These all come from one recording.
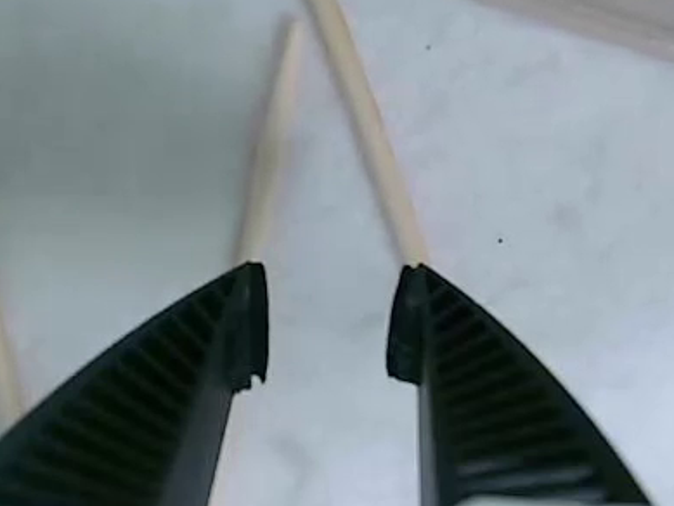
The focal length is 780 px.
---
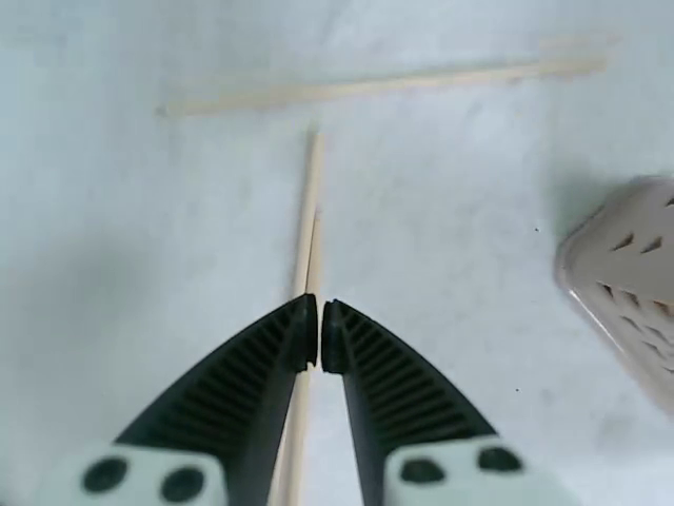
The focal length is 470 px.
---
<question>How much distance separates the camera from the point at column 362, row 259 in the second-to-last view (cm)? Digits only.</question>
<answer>18</answer>
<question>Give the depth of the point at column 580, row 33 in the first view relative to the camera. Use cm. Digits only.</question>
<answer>17</answer>
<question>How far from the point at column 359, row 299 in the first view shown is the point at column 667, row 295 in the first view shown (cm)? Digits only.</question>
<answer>7</answer>
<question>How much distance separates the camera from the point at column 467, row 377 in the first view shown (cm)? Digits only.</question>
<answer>11</answer>
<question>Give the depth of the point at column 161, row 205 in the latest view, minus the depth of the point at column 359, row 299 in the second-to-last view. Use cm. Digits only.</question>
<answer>3</answer>
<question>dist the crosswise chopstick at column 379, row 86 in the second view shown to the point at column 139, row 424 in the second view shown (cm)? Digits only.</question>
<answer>17</answer>
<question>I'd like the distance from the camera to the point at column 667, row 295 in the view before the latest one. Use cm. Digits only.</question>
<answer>18</answer>
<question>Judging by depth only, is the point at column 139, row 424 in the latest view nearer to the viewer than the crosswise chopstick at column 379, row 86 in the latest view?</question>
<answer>Yes</answer>
